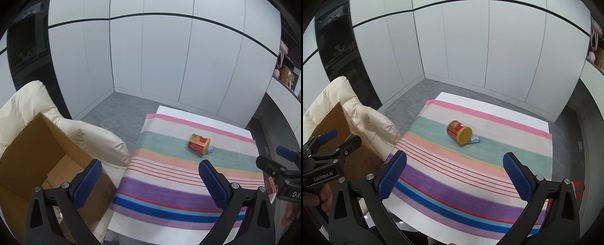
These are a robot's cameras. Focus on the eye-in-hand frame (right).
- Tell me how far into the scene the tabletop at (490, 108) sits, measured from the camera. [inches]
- roughly 18.7 in
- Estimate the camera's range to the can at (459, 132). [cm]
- roughly 32.7 cm
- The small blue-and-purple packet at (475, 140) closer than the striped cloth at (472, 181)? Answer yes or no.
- no
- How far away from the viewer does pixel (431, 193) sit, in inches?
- roughly 10.6 in
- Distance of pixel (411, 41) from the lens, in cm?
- roughly 111.2 cm
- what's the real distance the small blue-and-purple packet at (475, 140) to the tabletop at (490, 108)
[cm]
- roughly 18.1 cm
